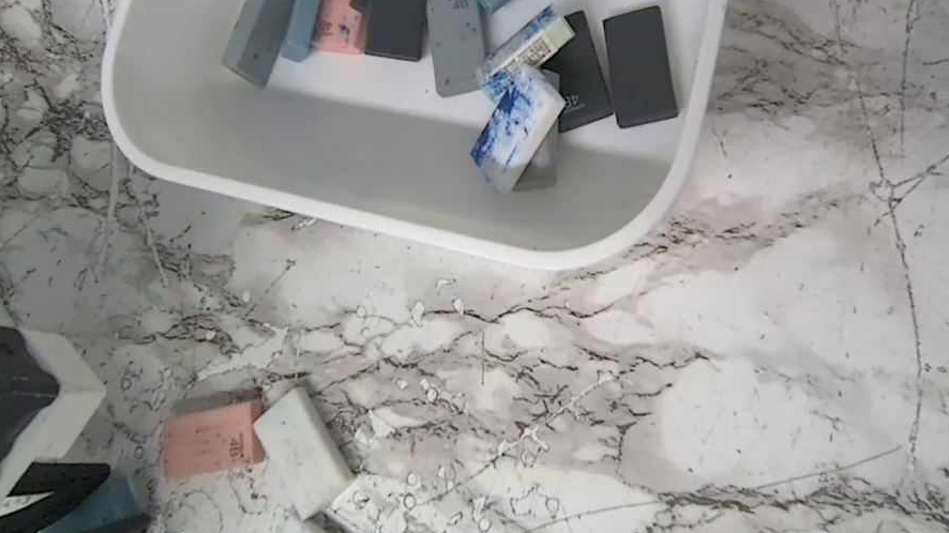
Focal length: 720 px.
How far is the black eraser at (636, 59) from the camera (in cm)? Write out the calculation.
Actual size ≈ 4.5 cm
Edges: (629, 12), (647, 122)
Size in pixels = sqrt((647 - 629)^2 + (122 - 12)^2) = 111 px
Depth = focal length * actual size / size in pixels = 720 * 4.5 / 111 = 29.2 cm
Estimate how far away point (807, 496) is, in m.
0.265
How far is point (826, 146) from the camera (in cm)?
28.9
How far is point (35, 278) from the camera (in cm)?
36.8
